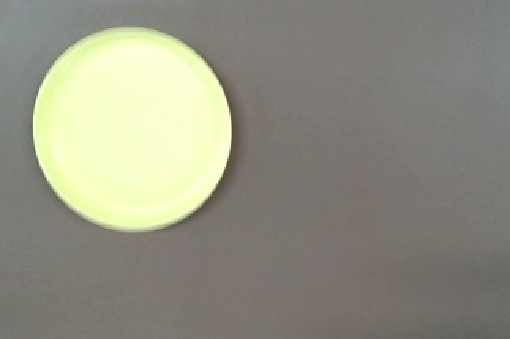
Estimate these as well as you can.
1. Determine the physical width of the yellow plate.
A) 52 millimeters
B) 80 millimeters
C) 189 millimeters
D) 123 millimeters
C
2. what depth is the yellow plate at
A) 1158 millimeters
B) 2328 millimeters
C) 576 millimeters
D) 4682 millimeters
C
